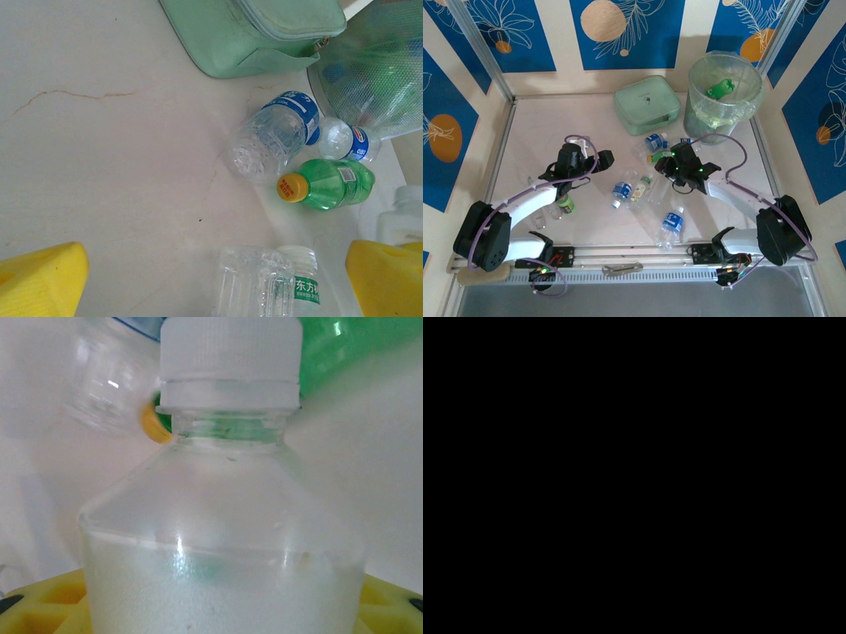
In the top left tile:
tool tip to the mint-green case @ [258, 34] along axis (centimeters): 20.1
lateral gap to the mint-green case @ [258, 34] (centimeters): 4.0 right
